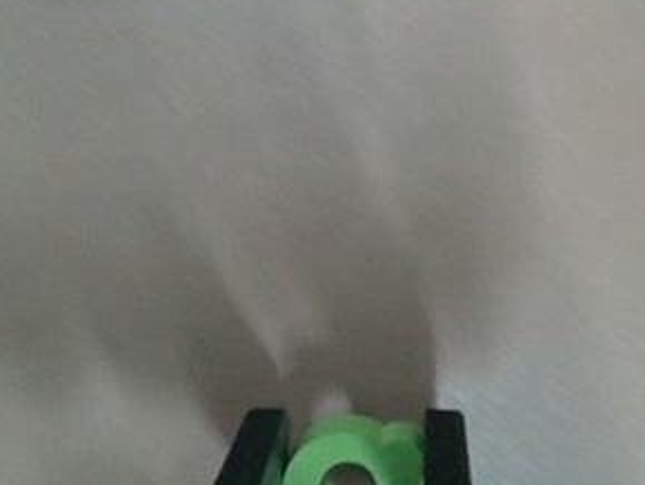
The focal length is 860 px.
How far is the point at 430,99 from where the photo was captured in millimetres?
160

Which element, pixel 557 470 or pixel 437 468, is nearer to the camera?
pixel 437 468

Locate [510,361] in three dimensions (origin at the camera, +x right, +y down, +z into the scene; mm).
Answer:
(38, 23, 171)

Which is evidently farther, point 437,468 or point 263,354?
point 263,354

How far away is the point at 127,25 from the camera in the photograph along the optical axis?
6.15 inches

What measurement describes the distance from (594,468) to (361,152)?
0.081 meters

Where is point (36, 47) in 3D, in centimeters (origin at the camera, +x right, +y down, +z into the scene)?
(-5.1, -3.5, 15.7)

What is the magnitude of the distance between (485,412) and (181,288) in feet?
0.212

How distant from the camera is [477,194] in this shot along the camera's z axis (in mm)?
164

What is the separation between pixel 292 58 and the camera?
6.22 inches

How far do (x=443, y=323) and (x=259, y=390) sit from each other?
1.49 inches

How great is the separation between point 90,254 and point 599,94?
101 mm

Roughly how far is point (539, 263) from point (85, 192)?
0.285ft

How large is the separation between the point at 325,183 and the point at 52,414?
67 mm

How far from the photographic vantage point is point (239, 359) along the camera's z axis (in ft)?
0.557

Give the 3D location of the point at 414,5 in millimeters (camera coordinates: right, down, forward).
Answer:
(17, -44, 156)

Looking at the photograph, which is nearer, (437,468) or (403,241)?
(437,468)

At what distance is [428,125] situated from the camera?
0.529 feet

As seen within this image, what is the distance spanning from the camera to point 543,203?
0.165 meters

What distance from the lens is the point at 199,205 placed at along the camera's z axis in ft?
0.536

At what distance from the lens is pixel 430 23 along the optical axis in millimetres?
157
